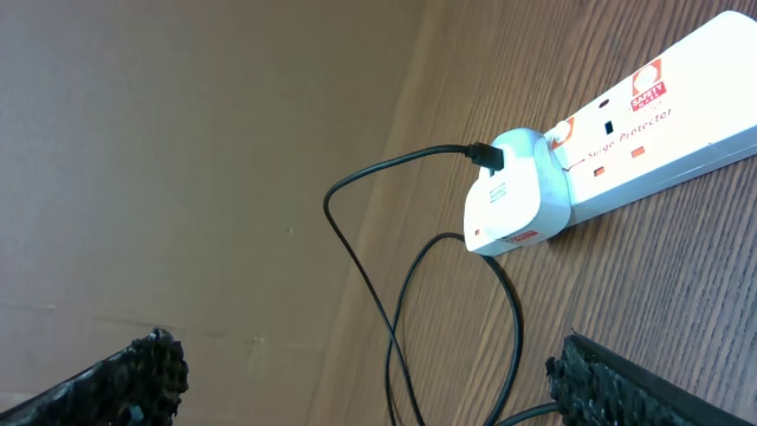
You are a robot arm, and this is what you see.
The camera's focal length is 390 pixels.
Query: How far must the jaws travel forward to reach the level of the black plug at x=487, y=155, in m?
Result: approx. 0.16 metres
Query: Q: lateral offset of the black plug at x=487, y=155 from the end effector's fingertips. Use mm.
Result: right: 69 millimetres
